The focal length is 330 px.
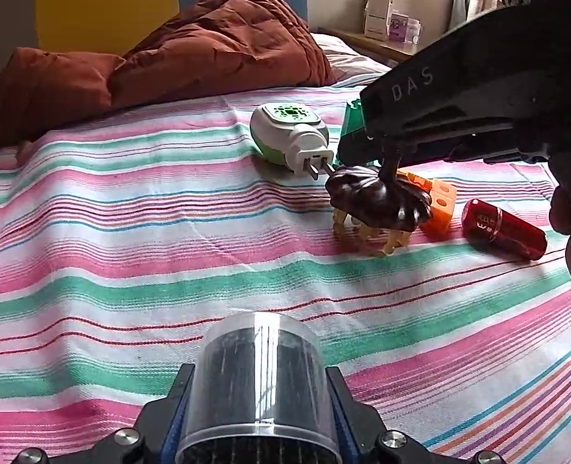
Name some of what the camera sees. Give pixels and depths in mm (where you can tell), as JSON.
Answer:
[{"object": "striped bedspread", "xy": [164, 255], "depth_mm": 165}, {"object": "clear plastic cup", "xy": [259, 386]}, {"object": "dark brown cupcake-shaped toy", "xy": [375, 198], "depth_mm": 180}]

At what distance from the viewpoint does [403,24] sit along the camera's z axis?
3.542 ft

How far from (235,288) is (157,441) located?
0.091 meters

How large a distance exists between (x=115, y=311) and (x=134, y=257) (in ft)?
0.119

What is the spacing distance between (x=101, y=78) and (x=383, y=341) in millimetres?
369

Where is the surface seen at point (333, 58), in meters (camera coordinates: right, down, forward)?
(0.092, -0.321, 0.550)

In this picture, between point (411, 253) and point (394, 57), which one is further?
point (394, 57)

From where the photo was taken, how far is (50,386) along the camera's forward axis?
0.097m

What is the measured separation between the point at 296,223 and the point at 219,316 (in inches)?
3.12

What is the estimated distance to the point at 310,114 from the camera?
0.240 meters

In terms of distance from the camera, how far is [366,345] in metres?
0.136

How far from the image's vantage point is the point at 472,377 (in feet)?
0.415

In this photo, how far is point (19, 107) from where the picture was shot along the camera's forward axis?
254mm

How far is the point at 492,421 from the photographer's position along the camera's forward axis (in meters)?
0.108

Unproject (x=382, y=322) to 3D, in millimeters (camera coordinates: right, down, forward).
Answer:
(46, 41, 148)

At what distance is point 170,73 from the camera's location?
32.6 cm

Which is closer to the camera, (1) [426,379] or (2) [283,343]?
(2) [283,343]
